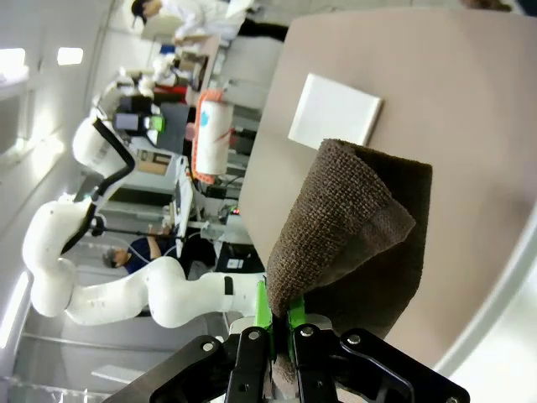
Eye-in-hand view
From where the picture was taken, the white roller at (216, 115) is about 16 inches away.
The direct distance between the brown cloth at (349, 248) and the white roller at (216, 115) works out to 13 inches.
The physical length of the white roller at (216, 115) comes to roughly 4 inches.
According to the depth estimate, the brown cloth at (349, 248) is 5 inches from the camera.
